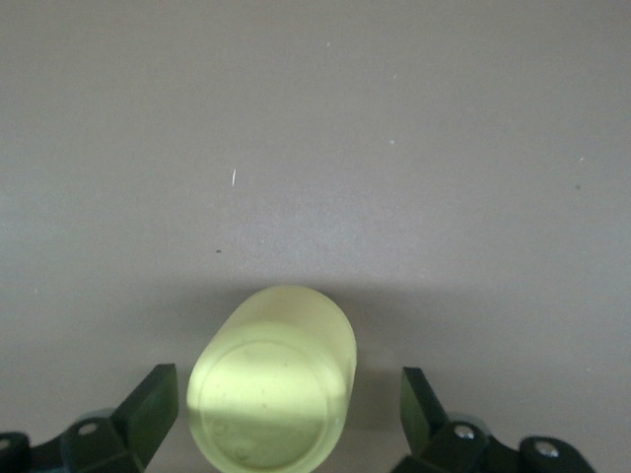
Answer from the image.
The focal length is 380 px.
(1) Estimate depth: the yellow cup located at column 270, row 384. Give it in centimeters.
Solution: Approximately 12.5 centimetres.
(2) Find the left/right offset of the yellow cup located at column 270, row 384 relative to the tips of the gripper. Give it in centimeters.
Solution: Left by 0.5 centimetres.
